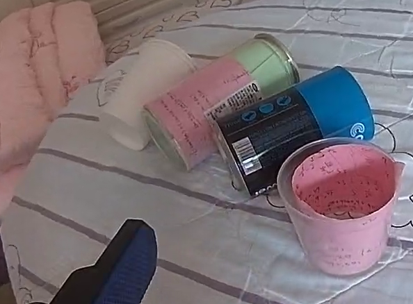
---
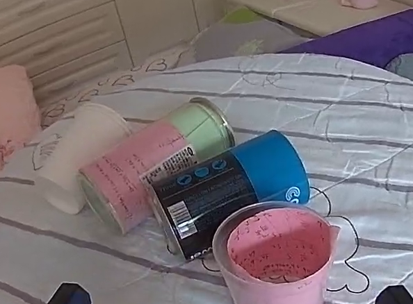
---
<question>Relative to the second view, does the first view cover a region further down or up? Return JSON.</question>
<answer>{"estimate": "down"}</answer>
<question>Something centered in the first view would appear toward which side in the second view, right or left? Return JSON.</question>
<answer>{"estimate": "left"}</answer>
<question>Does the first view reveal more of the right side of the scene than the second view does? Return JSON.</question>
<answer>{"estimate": "no"}</answer>
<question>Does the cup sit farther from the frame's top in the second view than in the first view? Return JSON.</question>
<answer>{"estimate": "yes"}</answer>
